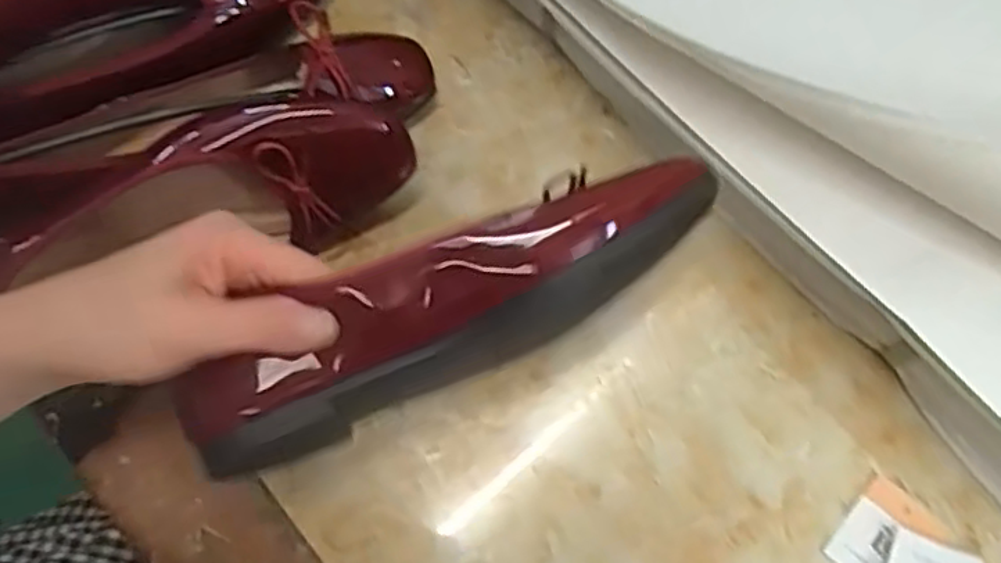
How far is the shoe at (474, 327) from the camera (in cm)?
35.3
